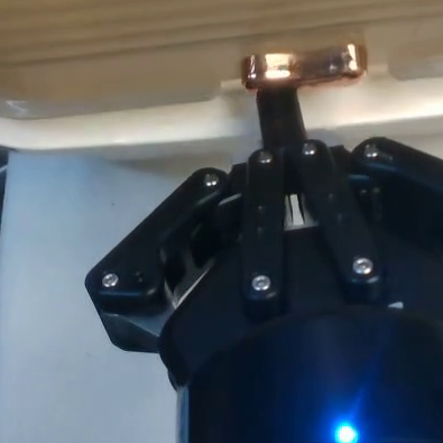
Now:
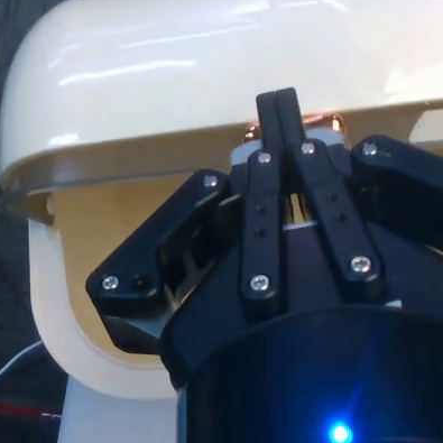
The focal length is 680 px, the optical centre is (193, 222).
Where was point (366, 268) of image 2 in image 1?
moved
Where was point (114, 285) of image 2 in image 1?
moved
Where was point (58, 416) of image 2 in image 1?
hidden
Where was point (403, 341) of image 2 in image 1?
on the gripper
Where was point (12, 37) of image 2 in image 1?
out of view
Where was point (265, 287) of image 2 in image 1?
moved
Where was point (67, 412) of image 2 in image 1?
[5, 230]
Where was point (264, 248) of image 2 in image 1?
moved
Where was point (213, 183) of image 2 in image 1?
moved
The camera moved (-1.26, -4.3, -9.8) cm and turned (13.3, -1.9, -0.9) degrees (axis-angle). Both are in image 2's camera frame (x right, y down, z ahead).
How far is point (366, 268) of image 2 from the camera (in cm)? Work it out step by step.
In image 1: it moved, so can't triangulate
Estimated depth: about 13.9 cm
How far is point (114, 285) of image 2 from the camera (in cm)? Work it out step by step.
In image 1: it moved, so can't triangulate
Estimated depth: about 16.3 cm
